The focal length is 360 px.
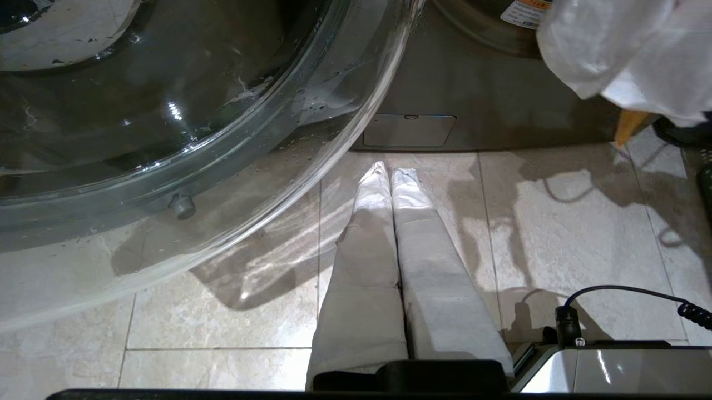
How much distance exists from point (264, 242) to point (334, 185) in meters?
0.180

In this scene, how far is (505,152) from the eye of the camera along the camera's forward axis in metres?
0.776

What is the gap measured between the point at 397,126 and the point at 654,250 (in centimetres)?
56.6

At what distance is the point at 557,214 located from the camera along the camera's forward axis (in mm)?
728

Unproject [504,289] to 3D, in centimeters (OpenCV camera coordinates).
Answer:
(28.2, 16.5, 67.3)

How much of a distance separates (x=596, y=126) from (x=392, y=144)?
40.1 centimetres

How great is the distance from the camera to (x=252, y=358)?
0.628 m

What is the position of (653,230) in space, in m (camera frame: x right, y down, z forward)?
(0.604, 0.059, 0.716)

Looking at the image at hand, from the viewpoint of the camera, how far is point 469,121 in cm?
65.6

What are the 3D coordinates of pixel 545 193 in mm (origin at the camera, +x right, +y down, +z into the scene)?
(397, -17, 745)

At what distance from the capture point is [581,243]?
70.7 centimetres

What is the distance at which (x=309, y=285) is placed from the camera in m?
0.673

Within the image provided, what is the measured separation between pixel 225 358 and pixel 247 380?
0.056 m

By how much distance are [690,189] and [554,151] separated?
0.289 meters

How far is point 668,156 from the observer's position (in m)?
0.777

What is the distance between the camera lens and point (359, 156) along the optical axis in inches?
30.33

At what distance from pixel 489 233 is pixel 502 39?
0.368 metres

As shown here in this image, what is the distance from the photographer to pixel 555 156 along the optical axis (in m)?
0.775

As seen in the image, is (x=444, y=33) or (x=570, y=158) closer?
(x=444, y=33)

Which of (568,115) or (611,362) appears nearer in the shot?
(611,362)

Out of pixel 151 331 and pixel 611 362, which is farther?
pixel 151 331
